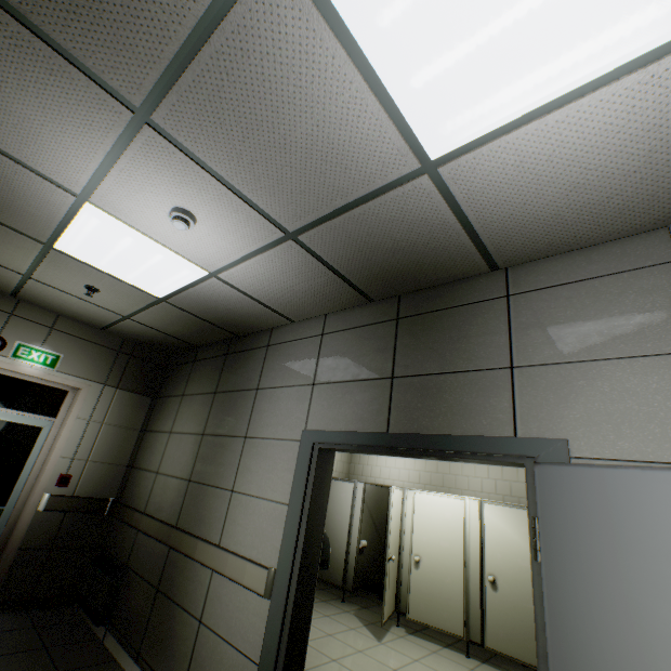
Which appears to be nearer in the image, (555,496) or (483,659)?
(555,496)

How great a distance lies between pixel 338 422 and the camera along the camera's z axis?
2725 millimetres

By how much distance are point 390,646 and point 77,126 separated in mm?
6241

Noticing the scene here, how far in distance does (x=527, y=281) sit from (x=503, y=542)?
14.4ft

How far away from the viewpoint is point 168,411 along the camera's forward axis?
15.5ft

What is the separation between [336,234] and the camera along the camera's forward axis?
2.25 meters

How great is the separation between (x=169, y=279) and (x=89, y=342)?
2.53 meters

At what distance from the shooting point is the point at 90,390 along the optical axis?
4.69m

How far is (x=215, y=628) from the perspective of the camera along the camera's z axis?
2.70 metres

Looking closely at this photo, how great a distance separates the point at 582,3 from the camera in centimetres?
108

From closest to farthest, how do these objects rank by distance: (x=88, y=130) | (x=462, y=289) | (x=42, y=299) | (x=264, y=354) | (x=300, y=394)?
(x=88, y=130)
(x=462, y=289)
(x=300, y=394)
(x=264, y=354)
(x=42, y=299)

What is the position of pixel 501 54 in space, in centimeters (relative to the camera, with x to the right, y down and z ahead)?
(59, -100, 123)

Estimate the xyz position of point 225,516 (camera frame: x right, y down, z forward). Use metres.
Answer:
(-1.00, 1.64, 3.14)

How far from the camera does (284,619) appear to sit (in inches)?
91.6

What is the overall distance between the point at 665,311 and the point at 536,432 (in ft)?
2.76

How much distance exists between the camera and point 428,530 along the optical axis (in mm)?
5515

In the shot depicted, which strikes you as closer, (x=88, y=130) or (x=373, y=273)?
(x=88, y=130)

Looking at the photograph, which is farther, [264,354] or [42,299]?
[42,299]

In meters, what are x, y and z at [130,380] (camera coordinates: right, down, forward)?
(-3.02, 0.66, 5.08)

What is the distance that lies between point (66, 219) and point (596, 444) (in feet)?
12.0

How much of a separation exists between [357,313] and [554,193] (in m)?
1.70

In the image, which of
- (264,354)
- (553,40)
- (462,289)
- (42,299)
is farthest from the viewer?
(42,299)

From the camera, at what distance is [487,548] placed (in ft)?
16.4
